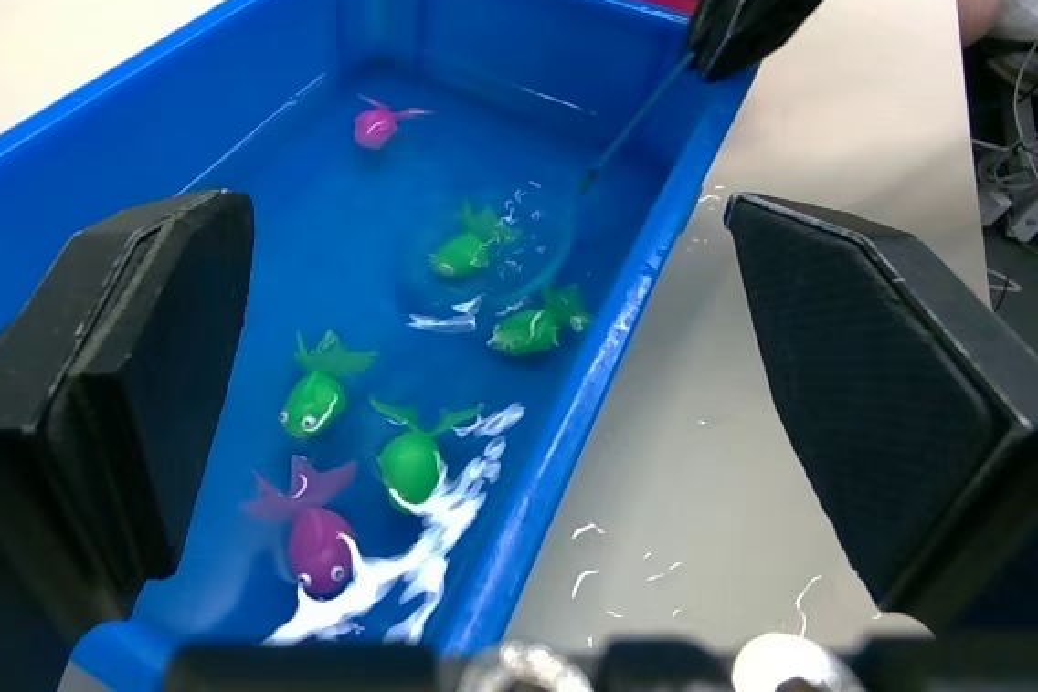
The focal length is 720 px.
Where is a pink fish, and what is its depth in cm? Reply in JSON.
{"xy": [320, 555], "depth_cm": 18.5}
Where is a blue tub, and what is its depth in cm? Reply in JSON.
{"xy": [370, 209], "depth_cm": 29.3}
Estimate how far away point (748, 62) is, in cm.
23.9
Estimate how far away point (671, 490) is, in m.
0.222
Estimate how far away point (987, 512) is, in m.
0.057
